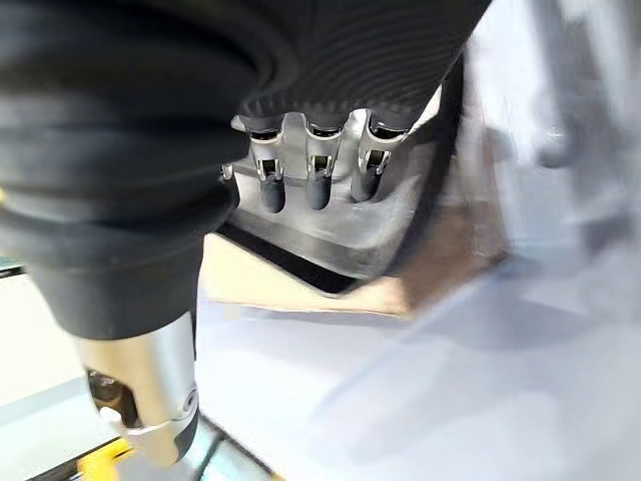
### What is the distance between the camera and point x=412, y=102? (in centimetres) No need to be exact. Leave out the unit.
9

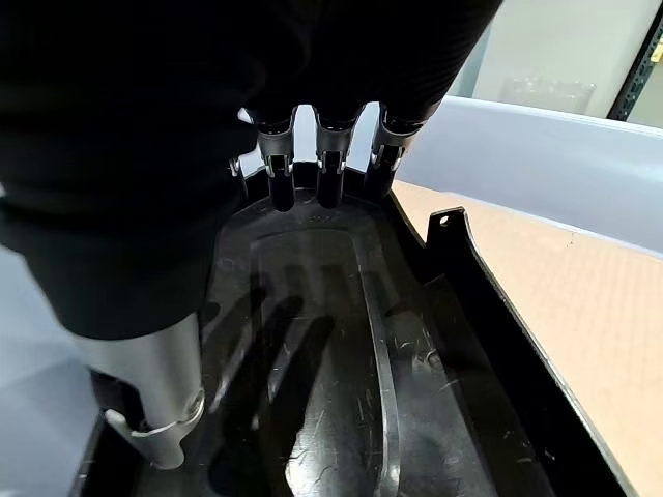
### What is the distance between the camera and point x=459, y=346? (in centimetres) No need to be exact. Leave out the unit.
15

